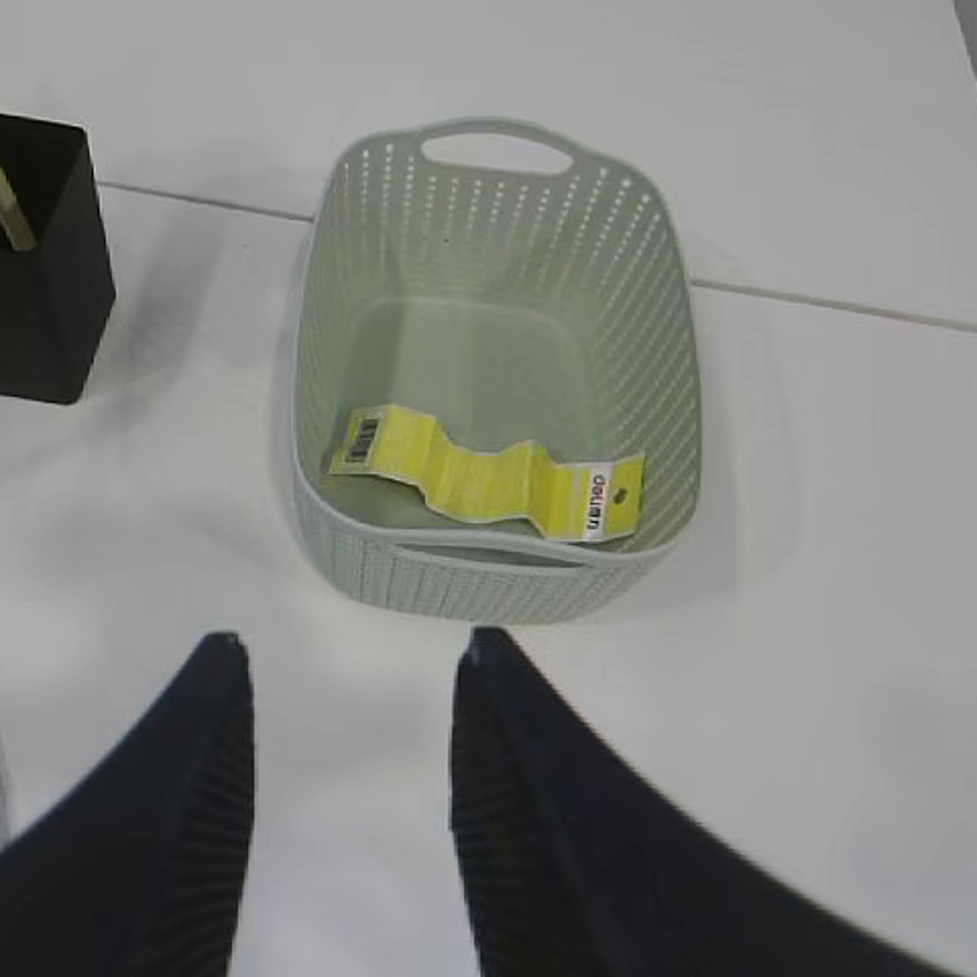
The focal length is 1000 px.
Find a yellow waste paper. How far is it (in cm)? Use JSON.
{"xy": [579, 503], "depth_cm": 43.9}
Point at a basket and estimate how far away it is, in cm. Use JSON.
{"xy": [505, 304], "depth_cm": 51.1}
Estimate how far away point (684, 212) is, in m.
0.565
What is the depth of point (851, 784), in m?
0.390
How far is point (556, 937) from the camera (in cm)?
7.2
